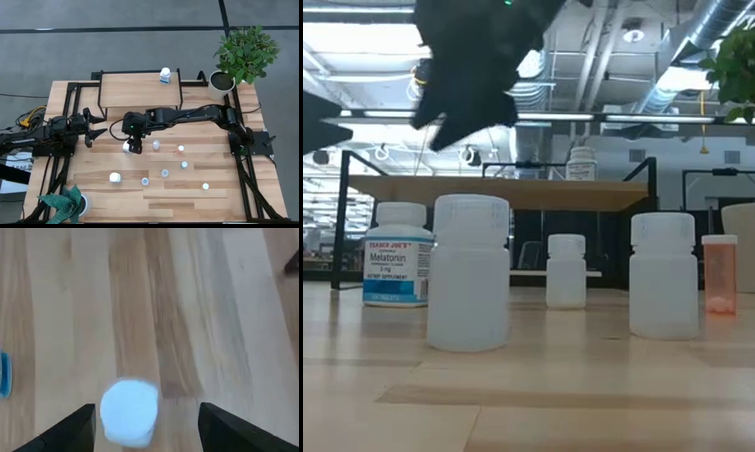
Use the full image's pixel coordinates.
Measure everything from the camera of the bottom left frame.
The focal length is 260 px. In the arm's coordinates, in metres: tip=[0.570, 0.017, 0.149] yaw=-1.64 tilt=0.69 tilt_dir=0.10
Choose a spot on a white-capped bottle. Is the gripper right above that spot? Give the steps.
White-capped bottle: at (129, 411)
Where the gripper would land: (152, 428)
Error right in the picture ~ -0.015 m
Error up in the picture ~ 0.011 m
Picture right, in the arm's axes = (cos(yaw), sin(yaw)) = (cos(-1.64), sin(-1.64)) = (-0.069, -0.998)
Picture up, in the arm's axes = (-sin(yaw), cos(yaw)) = (0.998, -0.069)
Move = error right * picture right + error up * picture up = -0.015 * (-0.069, -0.998) + 0.011 * (0.998, -0.069) = (0.012, 0.014) m
Target = tip + move = (0.570, 0.017) + (0.012, 0.014) = (0.582, 0.031) m
Distance to move = sqrt(0.012**2 + 0.014**2) = 0.018 m
Lined up (within 0.02 m)? 0.018 < 0.02, so yes
